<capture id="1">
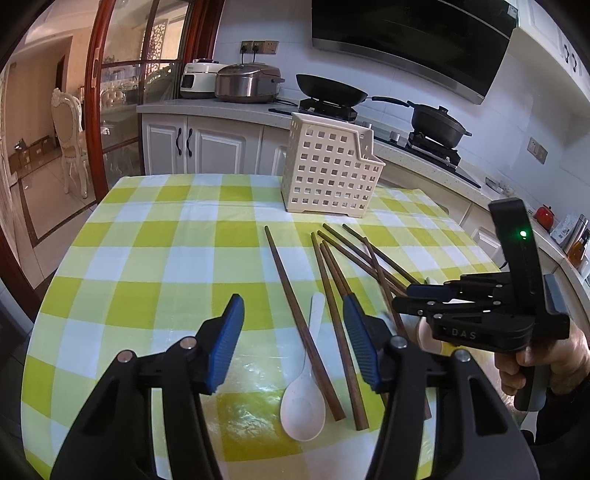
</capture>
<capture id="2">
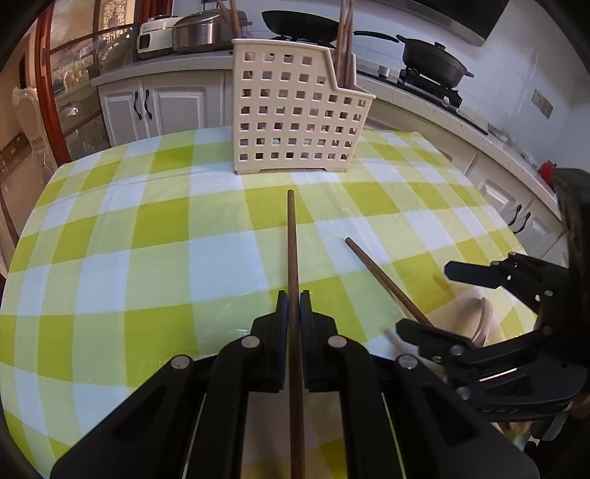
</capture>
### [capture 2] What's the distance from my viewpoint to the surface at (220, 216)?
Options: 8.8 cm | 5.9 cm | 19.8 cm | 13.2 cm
19.8 cm

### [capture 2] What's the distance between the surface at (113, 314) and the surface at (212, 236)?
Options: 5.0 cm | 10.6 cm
10.6 cm

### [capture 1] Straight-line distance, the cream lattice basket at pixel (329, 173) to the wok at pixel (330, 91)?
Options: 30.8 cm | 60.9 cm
60.9 cm

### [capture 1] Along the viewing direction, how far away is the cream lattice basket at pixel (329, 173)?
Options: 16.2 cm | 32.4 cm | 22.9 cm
32.4 cm

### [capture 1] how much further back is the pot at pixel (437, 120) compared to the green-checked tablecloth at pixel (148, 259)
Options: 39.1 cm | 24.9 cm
39.1 cm

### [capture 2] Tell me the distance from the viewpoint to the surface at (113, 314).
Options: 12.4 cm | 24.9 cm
12.4 cm

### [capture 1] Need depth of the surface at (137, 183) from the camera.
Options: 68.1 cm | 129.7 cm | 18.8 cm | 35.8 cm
35.8 cm

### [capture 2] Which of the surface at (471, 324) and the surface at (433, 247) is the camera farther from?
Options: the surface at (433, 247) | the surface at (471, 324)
the surface at (433, 247)

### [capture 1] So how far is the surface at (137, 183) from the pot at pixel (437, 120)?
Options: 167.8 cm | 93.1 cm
93.1 cm

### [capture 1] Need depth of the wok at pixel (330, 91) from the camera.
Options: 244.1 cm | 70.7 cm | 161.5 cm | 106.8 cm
70.7 cm

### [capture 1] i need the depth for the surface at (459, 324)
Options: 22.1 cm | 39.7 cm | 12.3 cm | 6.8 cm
12.3 cm

